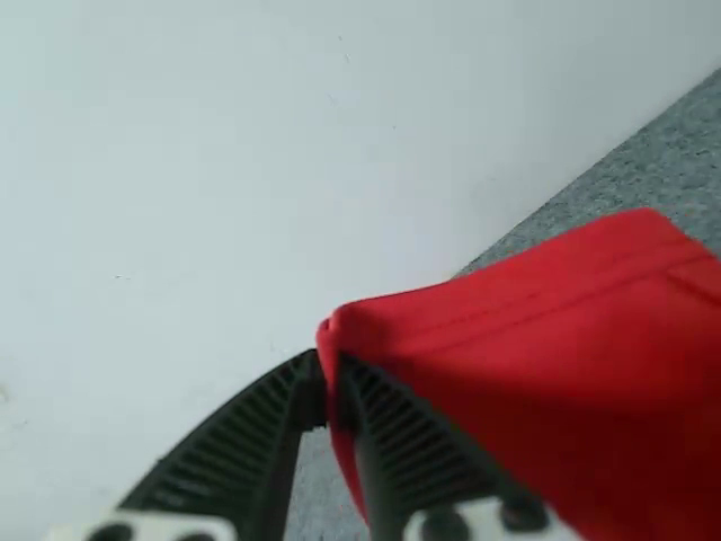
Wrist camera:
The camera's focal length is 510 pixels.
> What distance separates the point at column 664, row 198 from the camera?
The point at column 664, row 198 is at a depth of 12.8 in.
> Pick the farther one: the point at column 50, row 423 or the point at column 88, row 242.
Between the point at column 88, row 242 and the point at column 50, row 423, the one that lies farther from the camera is the point at column 50, row 423.
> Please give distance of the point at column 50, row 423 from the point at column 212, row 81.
Between the point at column 50, row 423 and the point at column 212, row 81, the distance is 13.0 in.
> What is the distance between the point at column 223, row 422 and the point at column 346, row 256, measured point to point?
A string stretched from the point at column 223, row 422 to the point at column 346, row 256 would measure 11.8 in.
